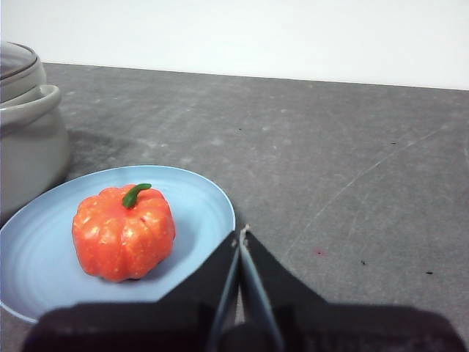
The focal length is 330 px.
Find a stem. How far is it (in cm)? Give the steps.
Pixel: (129, 201)
Endpoints: (124, 206), (144, 183)
Span in the image = sqrt((144 - 124)^2 + (206 - 183)^2) = 30 px
Actual span: about 2.3 cm
Depth = focal length * actual span / span in the image = 330 * 2.3 / 30 = 25.3 cm
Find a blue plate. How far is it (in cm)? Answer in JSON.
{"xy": [45, 279], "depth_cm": 26.6}
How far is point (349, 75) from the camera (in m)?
0.712
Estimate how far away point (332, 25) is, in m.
0.667
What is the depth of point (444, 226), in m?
0.323
